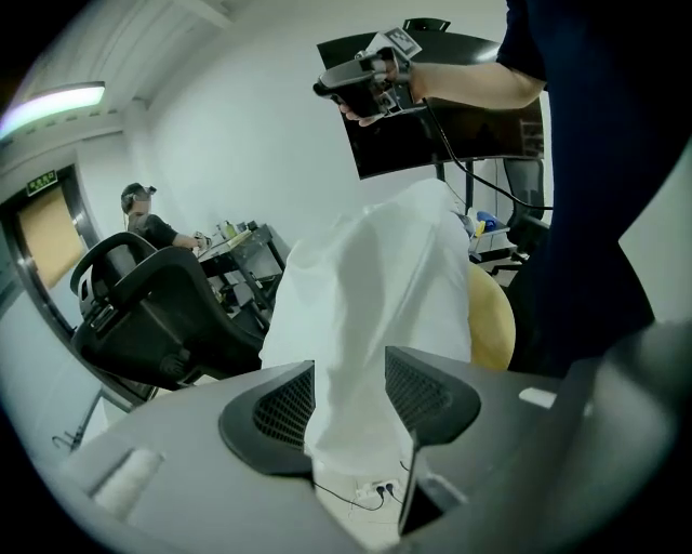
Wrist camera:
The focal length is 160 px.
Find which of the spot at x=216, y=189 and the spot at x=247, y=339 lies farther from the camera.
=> My answer is the spot at x=216, y=189.
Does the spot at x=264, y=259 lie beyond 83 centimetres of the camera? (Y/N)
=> Y
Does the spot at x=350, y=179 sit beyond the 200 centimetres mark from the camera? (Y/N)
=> N
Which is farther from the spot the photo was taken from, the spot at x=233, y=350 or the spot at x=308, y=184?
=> The spot at x=308, y=184, by depth.
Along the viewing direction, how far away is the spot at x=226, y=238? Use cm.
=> It's roughly 137.2 centimetres from the lens.
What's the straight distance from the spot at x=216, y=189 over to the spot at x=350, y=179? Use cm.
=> They're about 121.1 centimetres apart.
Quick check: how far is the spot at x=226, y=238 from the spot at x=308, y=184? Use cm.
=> Somewhere around 98.8 centimetres.
